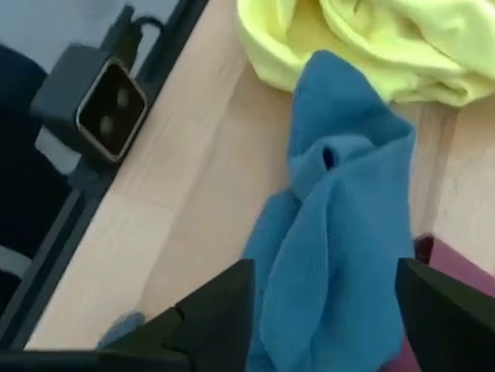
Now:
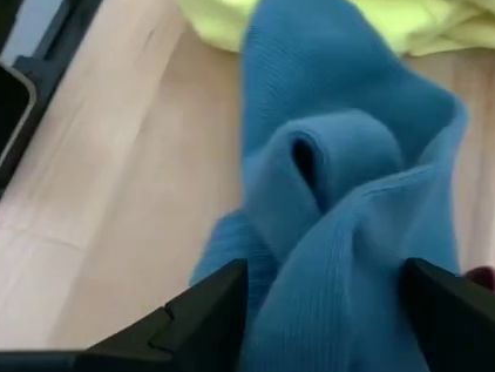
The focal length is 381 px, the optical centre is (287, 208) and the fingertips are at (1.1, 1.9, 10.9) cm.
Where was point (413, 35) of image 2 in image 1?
[396, 91]
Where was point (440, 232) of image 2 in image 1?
[400, 208]
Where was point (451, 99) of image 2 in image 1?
[409, 126]
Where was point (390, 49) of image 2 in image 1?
[382, 101]
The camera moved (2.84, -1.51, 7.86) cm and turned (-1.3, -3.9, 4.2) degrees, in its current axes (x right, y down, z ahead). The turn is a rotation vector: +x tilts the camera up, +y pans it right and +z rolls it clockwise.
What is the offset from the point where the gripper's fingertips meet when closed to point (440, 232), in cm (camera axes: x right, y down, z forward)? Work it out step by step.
In image 1: (400, 208)
Lens distortion: small
With the camera's turn undone = (400, 208) rotated by (1.3, 3.9, -4.2) degrees = (428, 190)
Shift in y = 190 - 232 = -42 px
Pixels from centre = 190 - 208 = -18 px
Depth = (focal length * move down - pixels from centre * move ahead) / shift = (381 * (-1.51) - (-18) * 7.86) / (-42) = (-575.31 - (-141.48)) / (-42) = -433.83 / (-42) = 10.3 cm
Right of the camera = (x - centre x) * depth / focal length = (440 - 287) * 10.3 / 381 = 4.1 cm
Down from the camera = (y - centre y) * depth / focal length = (232 - 208) * 10.3 / 381 = 0.6 cm
From the fingertips = (right, down, depth) - fingertips = (4.1, 0.6, 10.3) - (1.1, 1.9, 10.9) = (3.0, -1.3, -0.6) cm
Would the fingertips close on that exact spot? maybe
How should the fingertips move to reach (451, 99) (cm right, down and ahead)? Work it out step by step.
In image 1: (409, 126)
Lens distortion: too large to triangulate
Depth ≈ 12.2 cm
Right of the camera = (x - centre x) * depth / focal length = (451 - 287) * 12.2 / 381 = 5.3 cm
Down from the camera = (y - centre y) * depth / focal length = (99 - 208) * 12.2 / 381 = -3.5 cm
From the fingertips = (right, down, depth) - fingertips = (5.3, -3.5, 12.2) - (1.1, 1.9, 10.9) = (4.2, -5.4, 1.3) cm
Would the fingertips close on that exact spot? no
